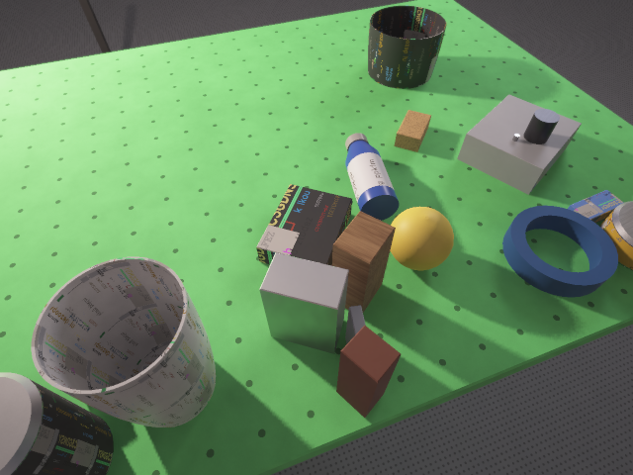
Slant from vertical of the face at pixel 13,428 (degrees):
90
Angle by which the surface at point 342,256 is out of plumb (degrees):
0
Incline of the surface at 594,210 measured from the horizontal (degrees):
1
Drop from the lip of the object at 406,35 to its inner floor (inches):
3
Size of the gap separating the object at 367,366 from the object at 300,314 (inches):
1
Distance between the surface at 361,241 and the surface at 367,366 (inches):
4
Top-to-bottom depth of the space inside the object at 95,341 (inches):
5
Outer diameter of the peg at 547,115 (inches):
1
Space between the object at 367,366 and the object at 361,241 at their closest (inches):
2
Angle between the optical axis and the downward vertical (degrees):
38
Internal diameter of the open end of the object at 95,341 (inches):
3
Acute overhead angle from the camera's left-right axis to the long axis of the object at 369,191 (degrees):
81
